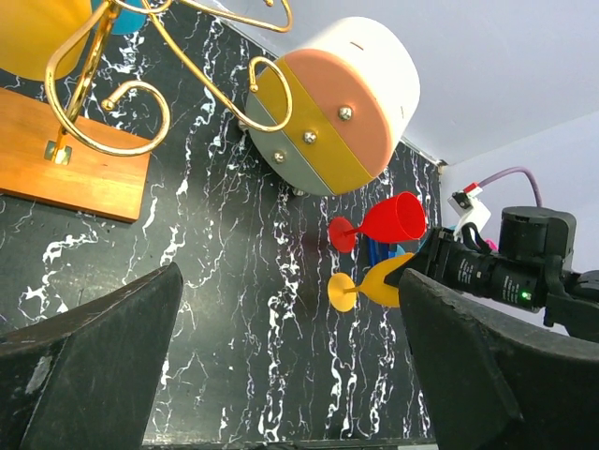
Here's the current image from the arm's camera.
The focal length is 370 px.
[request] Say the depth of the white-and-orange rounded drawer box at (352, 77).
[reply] Approximately 47.3 cm.
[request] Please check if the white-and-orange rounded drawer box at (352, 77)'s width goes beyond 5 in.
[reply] Yes.
